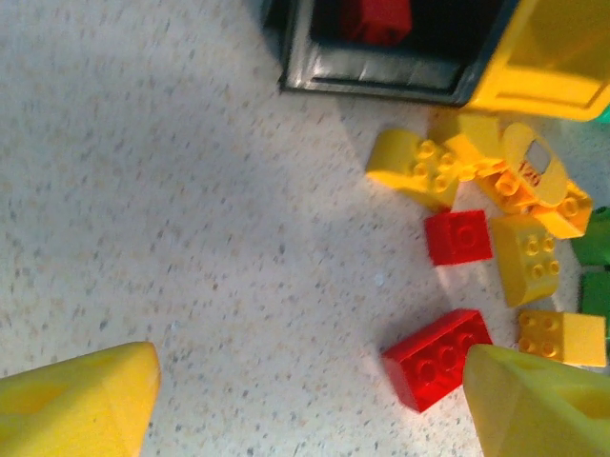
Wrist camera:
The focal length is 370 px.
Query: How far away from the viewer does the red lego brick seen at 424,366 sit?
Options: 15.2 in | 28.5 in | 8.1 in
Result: 8.1 in
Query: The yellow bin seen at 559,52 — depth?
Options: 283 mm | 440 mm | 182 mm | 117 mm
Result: 283 mm
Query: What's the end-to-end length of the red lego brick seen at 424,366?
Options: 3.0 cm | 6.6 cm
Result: 6.6 cm
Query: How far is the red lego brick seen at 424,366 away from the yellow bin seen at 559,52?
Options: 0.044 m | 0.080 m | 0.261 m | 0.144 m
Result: 0.261 m
